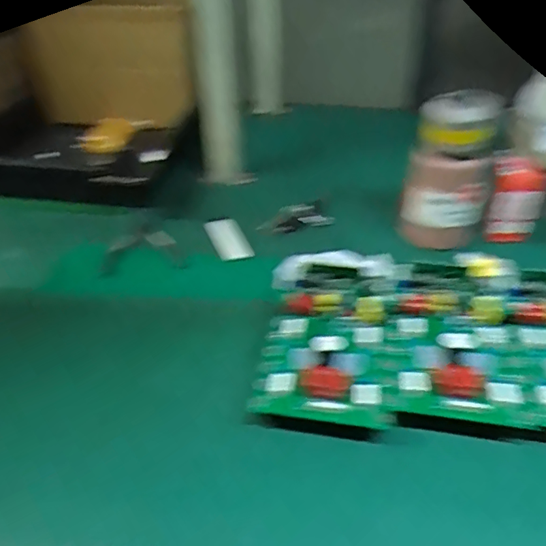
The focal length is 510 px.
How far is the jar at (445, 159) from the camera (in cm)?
70.7
